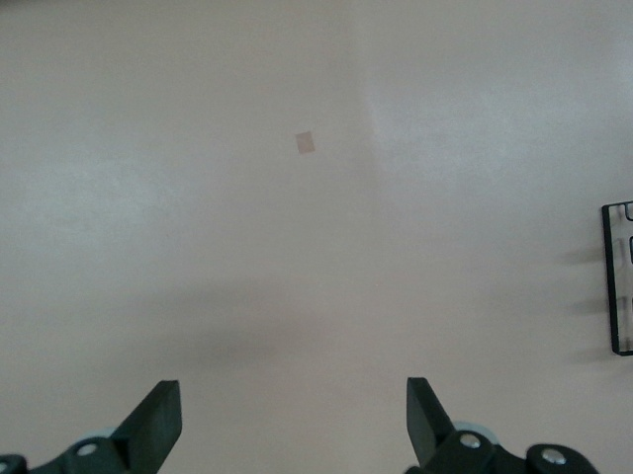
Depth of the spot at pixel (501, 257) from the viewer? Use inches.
Roughly 22.3 inches.
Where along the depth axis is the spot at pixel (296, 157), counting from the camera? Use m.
Roughly 0.565 metres.
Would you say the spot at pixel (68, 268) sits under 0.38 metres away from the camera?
No.
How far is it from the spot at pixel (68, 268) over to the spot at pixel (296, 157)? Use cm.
Roughly 39.6 centimetres.
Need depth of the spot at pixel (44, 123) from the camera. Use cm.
Roughly 57.6 centimetres.
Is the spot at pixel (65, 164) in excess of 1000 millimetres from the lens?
No.
